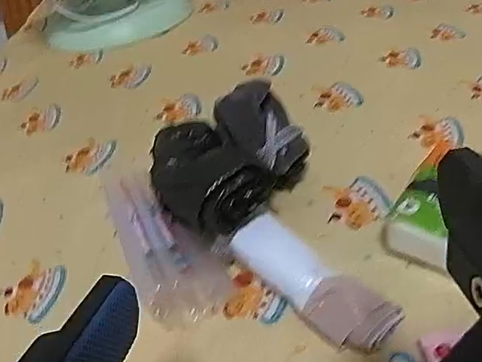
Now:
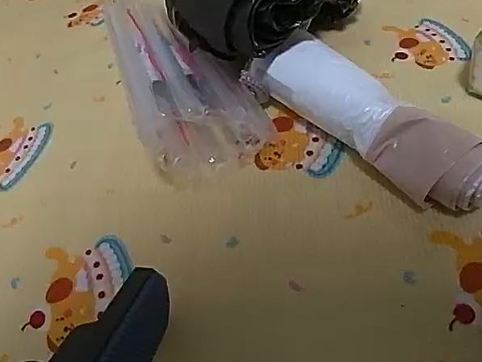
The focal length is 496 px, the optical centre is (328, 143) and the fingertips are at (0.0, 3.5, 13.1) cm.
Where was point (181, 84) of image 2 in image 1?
[167, 255]
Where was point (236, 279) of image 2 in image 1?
out of view
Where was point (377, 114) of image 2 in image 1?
[309, 284]
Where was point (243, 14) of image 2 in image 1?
[211, 207]
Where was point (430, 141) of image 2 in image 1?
[344, 305]
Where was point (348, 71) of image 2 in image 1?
[290, 245]
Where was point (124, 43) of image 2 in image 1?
[119, 212]
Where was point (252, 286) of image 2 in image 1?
out of view
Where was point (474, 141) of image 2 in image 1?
[379, 303]
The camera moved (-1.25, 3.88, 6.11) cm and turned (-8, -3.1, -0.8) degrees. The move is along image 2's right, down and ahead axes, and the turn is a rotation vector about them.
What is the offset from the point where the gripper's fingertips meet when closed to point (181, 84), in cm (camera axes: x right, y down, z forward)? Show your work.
Match in image 1: (167, 255)
Lens distortion: too large to triangulate
Estimated depth ≈ 15.8 cm
Right of the camera ≈ -4.8 cm
Down from the camera ≈ -2.0 cm
Offset = (right, down, depth) − fingertips = (-4.8, -2.0, 15.8) − (0.0, 3.5, 13.1) = (-4.8, -5.5, 2.7) cm
Would closing now pinch that exact spot? no
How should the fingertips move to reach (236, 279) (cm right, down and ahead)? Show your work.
Match in image 1: out of view, so can't triangulate
Estimated depth ≈ 13.0 cm
Right of the camera ≈ -2.5 cm
Down from the camera ≈ 3.7 cm
Offset = (right, down, depth) − fingertips = (-2.5, 3.7, 13.0) − (0.0, 3.5, 13.1) = (-2.5, 0.2, -0.1) cm
Would closing now pinch that exact spot? maybe
